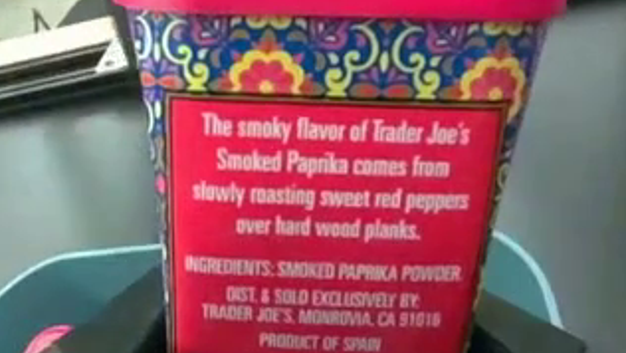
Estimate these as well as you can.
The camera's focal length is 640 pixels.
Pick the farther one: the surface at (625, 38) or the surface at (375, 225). Comparing the surface at (375, 225) and the surface at (625, 38), the more distant object is the surface at (625, 38).
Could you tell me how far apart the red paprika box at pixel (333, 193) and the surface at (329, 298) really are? Measured point to point, the red paprika box at pixel (333, 193) and the surface at (329, 298) are 0.5 inches apart.
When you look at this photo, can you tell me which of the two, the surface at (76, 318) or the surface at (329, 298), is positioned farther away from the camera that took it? Checking the surface at (76, 318) against the surface at (329, 298), the farther from the camera turns out to be the surface at (76, 318).
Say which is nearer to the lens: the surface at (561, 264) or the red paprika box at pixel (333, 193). In the comparison between the surface at (561, 264) and the red paprika box at pixel (333, 193), the closer to the camera is the red paprika box at pixel (333, 193).
